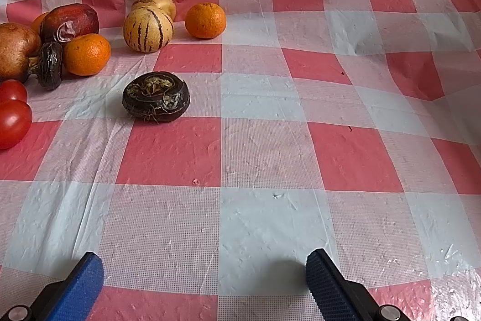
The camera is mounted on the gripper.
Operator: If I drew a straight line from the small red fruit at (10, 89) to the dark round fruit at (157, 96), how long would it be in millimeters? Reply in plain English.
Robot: From the small red fruit at (10, 89) to the dark round fruit at (157, 96) it is 126 mm.
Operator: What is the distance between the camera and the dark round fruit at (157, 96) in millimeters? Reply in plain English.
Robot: Along the camera's viewing axis, the dark round fruit at (157, 96) is 160 mm out.
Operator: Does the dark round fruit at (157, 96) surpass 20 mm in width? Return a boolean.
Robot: True
